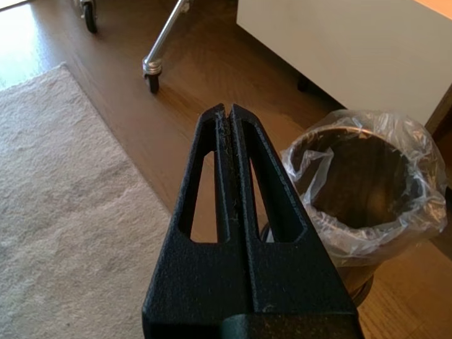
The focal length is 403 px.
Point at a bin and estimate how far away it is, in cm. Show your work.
Location: (362, 183)
Edges: (336, 110), (407, 247)
Size in the image = sqrt((407 - 336)^2 + (247 - 110)^2) = 154 px
Real size ≈ 23.8 cm
Distance from the camera = focal length * real size / size in the image = 403 * 23.8 / 154 = 62.3 cm
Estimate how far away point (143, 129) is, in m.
1.06
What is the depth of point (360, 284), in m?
0.70
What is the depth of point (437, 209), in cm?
53.2
